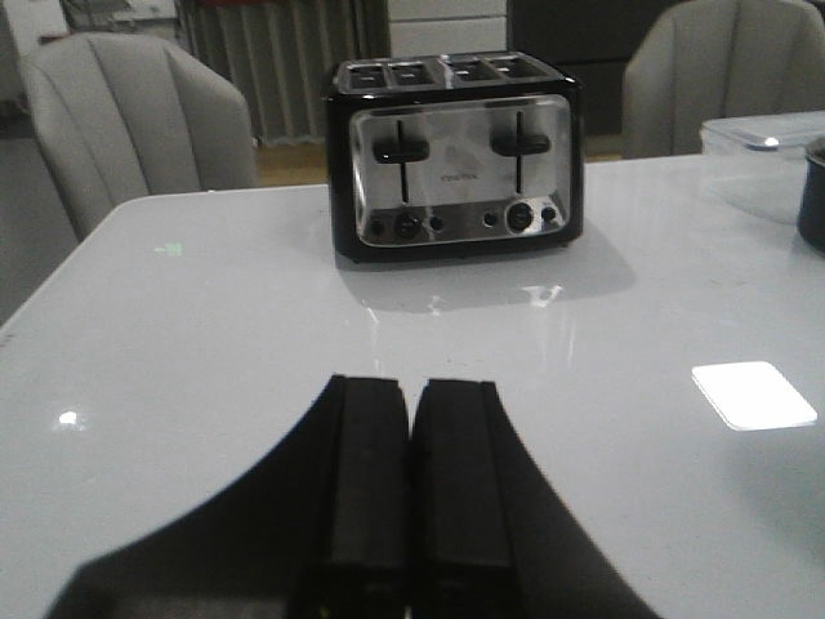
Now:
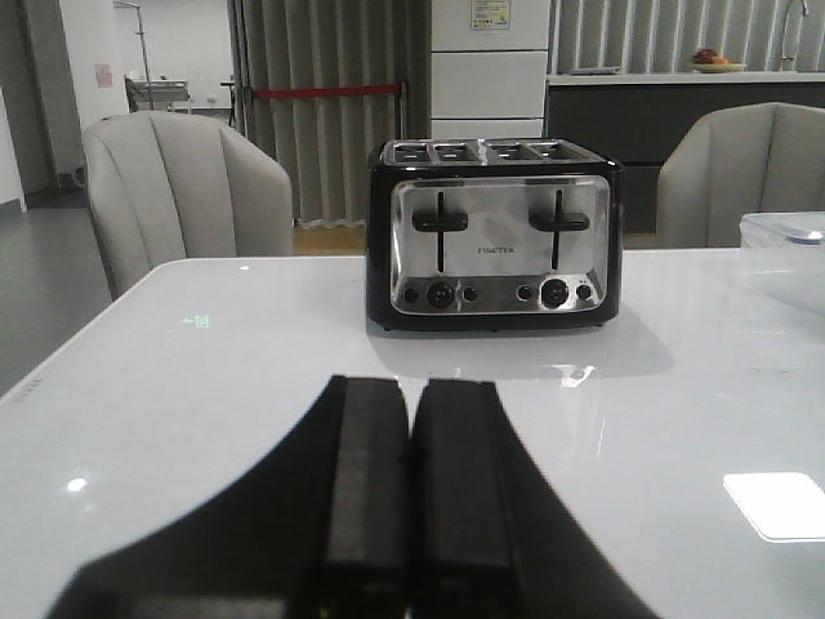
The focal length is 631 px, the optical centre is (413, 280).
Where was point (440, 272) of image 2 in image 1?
[405, 203]
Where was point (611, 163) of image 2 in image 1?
[570, 79]
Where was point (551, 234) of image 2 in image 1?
[513, 158]
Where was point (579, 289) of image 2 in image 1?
[544, 212]
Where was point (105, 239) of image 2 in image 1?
[59, 177]
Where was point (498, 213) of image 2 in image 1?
[459, 139]
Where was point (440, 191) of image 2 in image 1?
[398, 119]
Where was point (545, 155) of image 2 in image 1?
[505, 71]
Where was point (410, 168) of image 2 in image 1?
[366, 96]
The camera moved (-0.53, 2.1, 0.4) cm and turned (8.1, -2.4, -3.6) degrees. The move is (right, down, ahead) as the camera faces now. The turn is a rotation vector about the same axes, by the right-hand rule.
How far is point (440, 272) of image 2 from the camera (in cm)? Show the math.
In image 1: (405, 203)
Lens distortion: small
With the camera's turn undone = (405, 203) rotated by (-8.1, 2.4, 3.6) degrees = (433, 293)
Shift in y = 293 − 272 = 21 px
Pixels from centre = 293 − 280 = 13 px
Depth = (focal length × move down − pixels from centre × move ahead) / shift = (631 × 2.1 − 13 × 0.4) / 21 = (1325.1 − 5.2) / 21 = 1319.9 / 21 = 62.9 cm
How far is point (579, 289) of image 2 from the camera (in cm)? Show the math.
In image 1: (544, 212)
Lens distortion: small
With the camera's turn undone = (544, 212) rotated by (-8.1, 2.4, 3.6) degrees = (572, 310)
Shift in y = 310 − 289 = 21 px
Pixels from centre = 310 − 280 = 30 px
Depth = (focal length × move down − pixels from centre × move ahead) / shift = (631 × 2.1 − 30 × 0.4) / 21 = (1325.1 − 12) / 21 = 1313.1 / 21 = 62.5 cm
